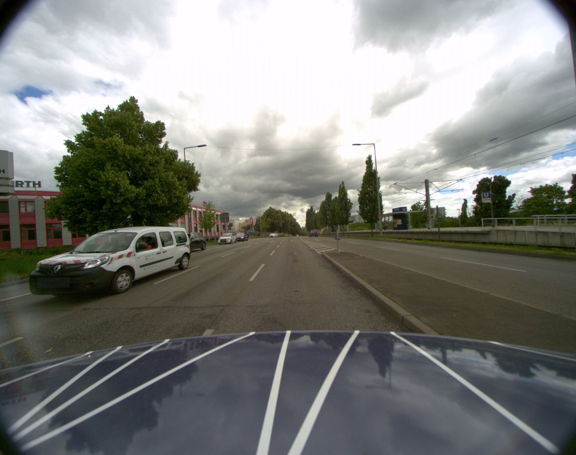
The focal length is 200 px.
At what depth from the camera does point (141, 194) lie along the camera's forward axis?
44.3ft

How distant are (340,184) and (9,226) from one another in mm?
45460

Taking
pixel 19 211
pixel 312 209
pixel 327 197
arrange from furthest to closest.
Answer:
pixel 312 209 → pixel 327 197 → pixel 19 211

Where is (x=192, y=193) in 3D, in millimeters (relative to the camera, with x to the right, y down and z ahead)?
(-8984, -3363, 18781)

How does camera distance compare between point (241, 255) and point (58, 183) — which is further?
point (58, 183)

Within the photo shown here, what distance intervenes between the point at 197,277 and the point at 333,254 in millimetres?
7085

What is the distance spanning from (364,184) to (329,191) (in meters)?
21.3

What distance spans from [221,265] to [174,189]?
8780 mm

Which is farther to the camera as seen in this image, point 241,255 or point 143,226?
point 143,226

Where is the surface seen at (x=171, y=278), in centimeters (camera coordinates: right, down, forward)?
(-436, 180, 747)

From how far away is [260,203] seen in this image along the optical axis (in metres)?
62.7

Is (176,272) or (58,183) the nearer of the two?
(176,272)

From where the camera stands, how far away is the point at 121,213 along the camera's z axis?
44.3 feet

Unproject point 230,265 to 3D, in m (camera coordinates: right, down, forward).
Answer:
(-2.84, 1.74, 9.85)

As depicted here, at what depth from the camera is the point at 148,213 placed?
14.9 m

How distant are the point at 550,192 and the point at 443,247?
7366 centimetres

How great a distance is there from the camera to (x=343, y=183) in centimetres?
3703

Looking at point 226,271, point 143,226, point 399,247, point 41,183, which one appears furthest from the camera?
point 41,183

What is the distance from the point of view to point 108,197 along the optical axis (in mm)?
12087

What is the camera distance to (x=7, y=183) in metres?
15.3

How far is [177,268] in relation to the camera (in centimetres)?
799

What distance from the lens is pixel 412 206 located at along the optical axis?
154ft

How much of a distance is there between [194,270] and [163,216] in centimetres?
1208
